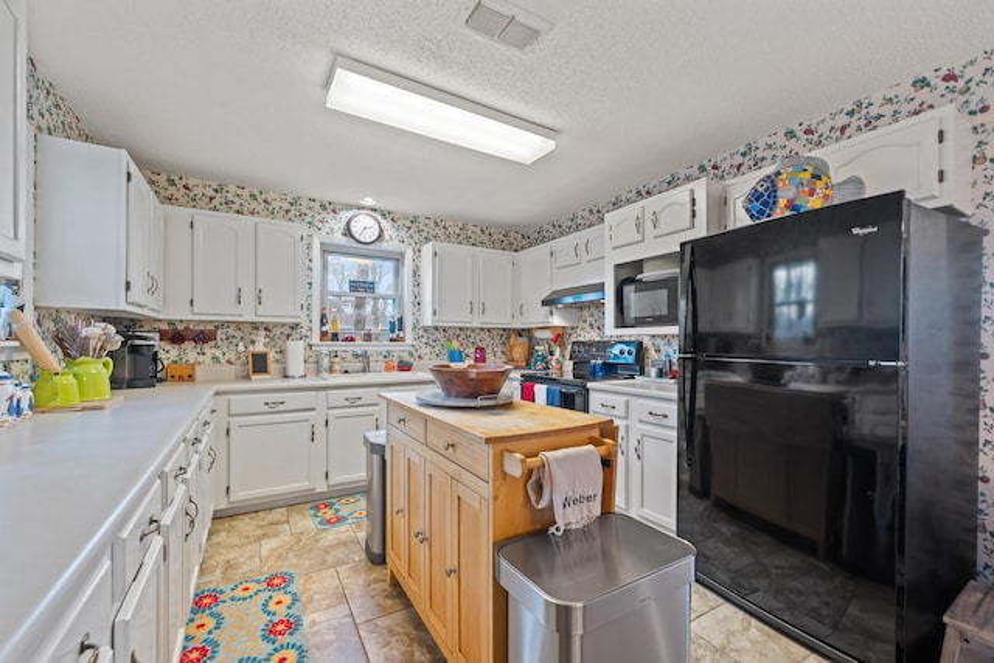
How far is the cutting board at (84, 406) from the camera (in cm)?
179.6
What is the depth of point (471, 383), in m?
1.740
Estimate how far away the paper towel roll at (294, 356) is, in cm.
355.5
